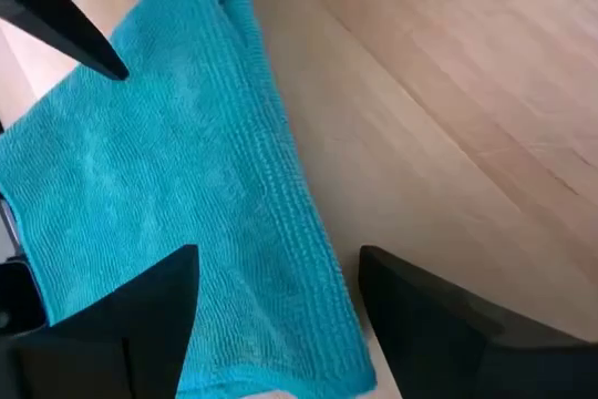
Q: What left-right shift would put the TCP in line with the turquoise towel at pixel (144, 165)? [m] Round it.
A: left 0.06 m
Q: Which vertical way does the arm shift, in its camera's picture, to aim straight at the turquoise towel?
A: up
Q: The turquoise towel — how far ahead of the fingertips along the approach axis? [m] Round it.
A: 0.05 m
